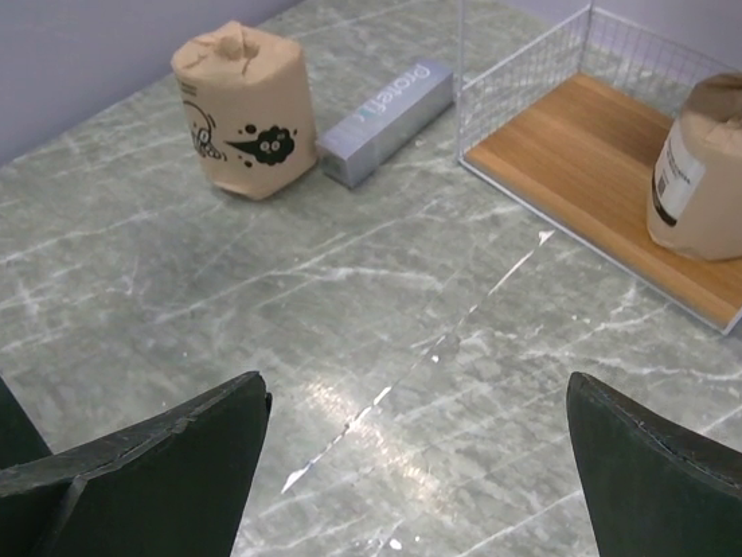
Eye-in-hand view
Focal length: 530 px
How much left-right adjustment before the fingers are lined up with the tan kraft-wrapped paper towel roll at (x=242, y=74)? 15.7 centimeters left.
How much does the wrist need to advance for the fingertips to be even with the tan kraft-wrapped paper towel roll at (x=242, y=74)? 35.6 centimeters.
